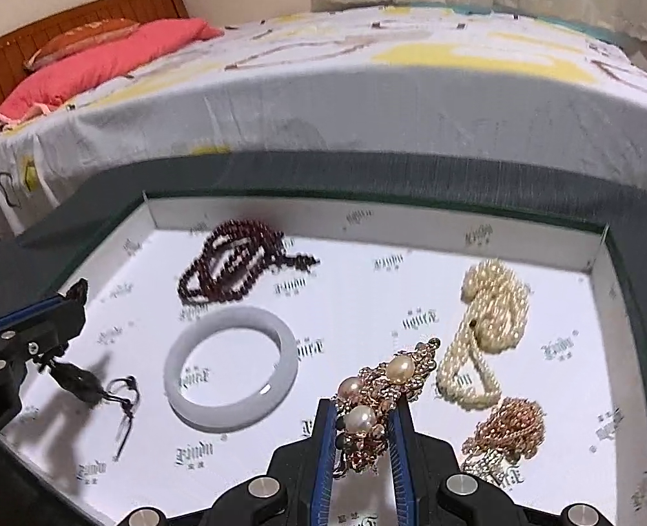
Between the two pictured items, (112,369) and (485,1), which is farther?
(485,1)

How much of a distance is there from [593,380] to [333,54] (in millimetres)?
507

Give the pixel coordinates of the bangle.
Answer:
(230, 367)

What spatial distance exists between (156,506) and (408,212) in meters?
0.202

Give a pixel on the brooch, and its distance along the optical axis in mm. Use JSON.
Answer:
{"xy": [385, 391], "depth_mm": 116}

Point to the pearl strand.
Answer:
[487,326]

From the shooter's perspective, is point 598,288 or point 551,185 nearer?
point 598,288

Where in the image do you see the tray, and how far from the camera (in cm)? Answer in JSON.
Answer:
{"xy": [598, 251], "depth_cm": 18.9}

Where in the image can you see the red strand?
(234, 264)

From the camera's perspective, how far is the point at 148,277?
25.9cm

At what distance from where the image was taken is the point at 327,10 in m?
1.565

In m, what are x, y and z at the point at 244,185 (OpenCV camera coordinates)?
(-0.076, -0.074, 0.370)

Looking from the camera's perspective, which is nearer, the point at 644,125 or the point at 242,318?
the point at 242,318

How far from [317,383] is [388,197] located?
0.117 metres

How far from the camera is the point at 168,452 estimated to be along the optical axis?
6.06 inches

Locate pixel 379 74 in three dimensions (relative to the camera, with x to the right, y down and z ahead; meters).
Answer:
(0.054, -0.198, 0.377)

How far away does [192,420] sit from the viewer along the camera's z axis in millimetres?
162

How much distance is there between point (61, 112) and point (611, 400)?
1061 mm

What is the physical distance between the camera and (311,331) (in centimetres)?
19.8

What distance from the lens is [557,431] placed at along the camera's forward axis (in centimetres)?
13.2

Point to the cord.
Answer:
(82,285)

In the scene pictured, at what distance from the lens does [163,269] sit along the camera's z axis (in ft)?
0.858

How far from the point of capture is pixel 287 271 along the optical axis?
238 millimetres
